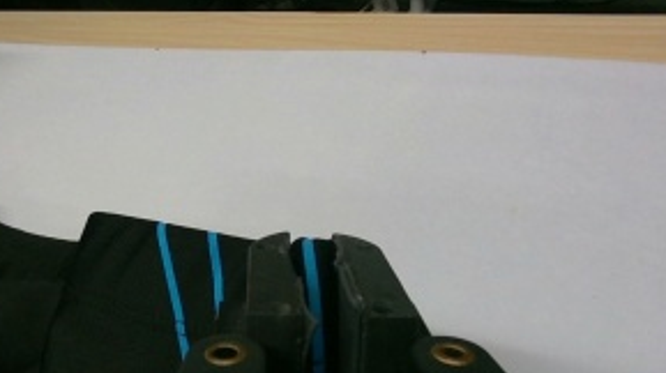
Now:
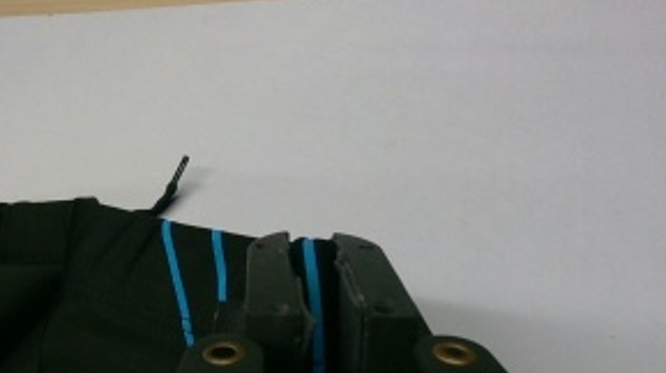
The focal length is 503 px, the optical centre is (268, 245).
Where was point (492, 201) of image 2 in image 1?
[621, 280]
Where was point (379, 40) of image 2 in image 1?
[492, 103]
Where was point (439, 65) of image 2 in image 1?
[556, 134]
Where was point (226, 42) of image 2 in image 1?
[336, 92]
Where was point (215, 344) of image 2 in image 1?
on the gripper
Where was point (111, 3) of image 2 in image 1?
[211, 39]
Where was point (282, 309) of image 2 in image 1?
on the gripper
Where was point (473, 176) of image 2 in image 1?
[600, 252]
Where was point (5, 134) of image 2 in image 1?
[122, 166]
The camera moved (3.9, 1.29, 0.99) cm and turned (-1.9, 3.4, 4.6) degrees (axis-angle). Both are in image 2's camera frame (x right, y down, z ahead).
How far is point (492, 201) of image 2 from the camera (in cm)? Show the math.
In image 1: (621, 280)
Lens distortion: small
With the camera's turn undone = (621, 280) rotated by (1.9, -3.4, -4.6) degrees = (579, 236)
Shift in x = 579 - 492 = 87 px
Pixels from centre = 579 - 268 = 311 px
Depth = (focal length × move right - pixels from centre × move ahead) / shift = (503 × 3.9 - 311 × 0.99) / 87 = (1961.7 - 307.89) / 87 = 1653.81 / 87 = 19.0 cm
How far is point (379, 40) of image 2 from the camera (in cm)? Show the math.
In image 1: (492, 103)
Lens distortion: small
With the camera's turn undone = (492, 103) rotated by (1.9, -3.4, -4.6) degrees = (447, 72)
Shift in x = 447 - 379 = 68 px
Pixels from centre = 447 - 268 = 179 px
Depth = (focal length × move right - pixels from centre × move ahead) / shift = (503 × 3.9 - 179 × 0.99) / 68 = (1961.7 - 177.21) / 68 = 1784.49 / 68 = 26.2 cm
